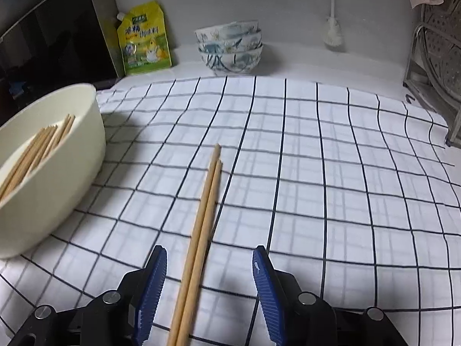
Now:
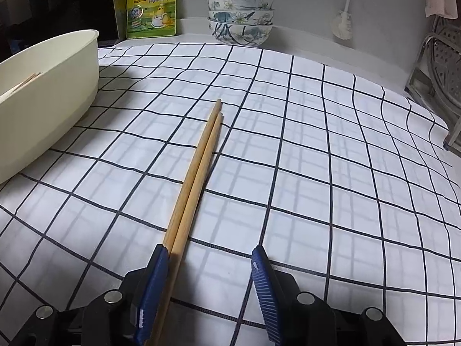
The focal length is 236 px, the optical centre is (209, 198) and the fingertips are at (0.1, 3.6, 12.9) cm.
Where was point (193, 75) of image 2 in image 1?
[192, 117]
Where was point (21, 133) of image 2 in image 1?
[45, 203]
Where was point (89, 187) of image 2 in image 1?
[114, 247]
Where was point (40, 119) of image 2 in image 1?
[60, 189]
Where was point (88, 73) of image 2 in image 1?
[95, 134]
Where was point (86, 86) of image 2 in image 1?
[95, 145]
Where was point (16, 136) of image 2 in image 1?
[42, 208]
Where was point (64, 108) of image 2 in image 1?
[80, 172]
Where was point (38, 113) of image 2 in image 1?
[58, 185]
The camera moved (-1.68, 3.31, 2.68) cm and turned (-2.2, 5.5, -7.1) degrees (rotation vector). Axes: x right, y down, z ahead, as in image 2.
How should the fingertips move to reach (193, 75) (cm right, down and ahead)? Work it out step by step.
Match in image 1: (192, 117)
Lens distortion: too large to triangulate
Estimated depth ≈ 28.2 cm
Right of the camera ≈ -2.1 cm
Down from the camera ≈ -16.3 cm
From the fingertips = (right, down, depth) − fingertips = (-2.1, -16.3, 28.2) − (0.1, 3.6, 12.9) = (-2.2, -19.9, 15.3) cm
Between the fingers? no
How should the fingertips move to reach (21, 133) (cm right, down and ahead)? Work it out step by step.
Match in image 1: (45, 203)
Lens distortion: too large to triangulate
Estimated depth ≈ 14.6 cm
Right of the camera ≈ -15.9 cm
Down from the camera ≈ -5.5 cm
From the fingertips = (right, down, depth) − fingertips = (-15.9, -5.5, 14.6) − (0.1, 3.6, 12.9) = (-16.0, -9.1, 1.7) cm
Between the fingers? no
